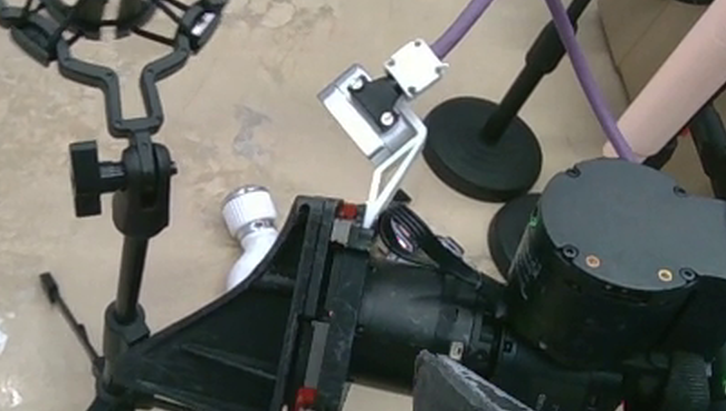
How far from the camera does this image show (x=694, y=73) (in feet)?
1.55

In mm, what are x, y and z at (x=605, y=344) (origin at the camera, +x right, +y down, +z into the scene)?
(82, 48, 283)

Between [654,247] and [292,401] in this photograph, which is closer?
[654,247]

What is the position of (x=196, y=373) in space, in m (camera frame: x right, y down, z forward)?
(-0.072, 0.072, 0.325)

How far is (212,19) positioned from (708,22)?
0.976 feet

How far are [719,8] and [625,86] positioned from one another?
379mm

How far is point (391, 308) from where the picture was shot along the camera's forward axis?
0.32 m

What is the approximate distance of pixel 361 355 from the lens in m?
0.32

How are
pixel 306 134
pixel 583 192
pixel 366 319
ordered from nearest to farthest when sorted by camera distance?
1. pixel 583 192
2. pixel 366 319
3. pixel 306 134

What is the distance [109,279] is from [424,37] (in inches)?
16.22

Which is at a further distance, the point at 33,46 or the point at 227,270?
the point at 227,270

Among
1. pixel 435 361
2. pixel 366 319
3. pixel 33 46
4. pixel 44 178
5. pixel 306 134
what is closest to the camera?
pixel 435 361

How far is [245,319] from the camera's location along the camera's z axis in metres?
0.32

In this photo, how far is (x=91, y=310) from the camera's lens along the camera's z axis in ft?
1.67

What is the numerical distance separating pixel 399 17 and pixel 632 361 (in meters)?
0.56

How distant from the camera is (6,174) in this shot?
0.55 m

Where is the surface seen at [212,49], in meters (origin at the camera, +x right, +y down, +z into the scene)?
(-0.136, -0.139, 0.689)

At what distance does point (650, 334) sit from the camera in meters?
0.28

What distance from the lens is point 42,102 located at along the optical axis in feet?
1.96

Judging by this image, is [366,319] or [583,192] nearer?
[583,192]

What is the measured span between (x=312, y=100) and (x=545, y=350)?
0.43m

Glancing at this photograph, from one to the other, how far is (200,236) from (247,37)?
22.5cm

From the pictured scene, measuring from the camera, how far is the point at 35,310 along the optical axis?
0.50 metres
